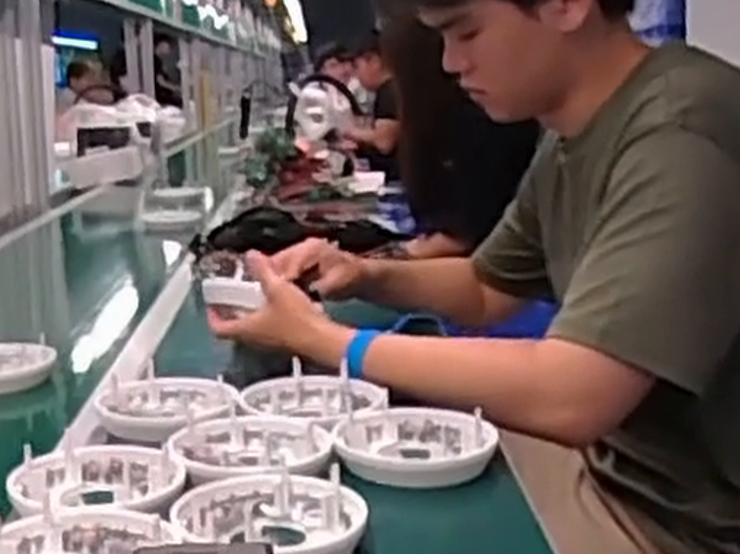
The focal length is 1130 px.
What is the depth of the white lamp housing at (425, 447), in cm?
93.0
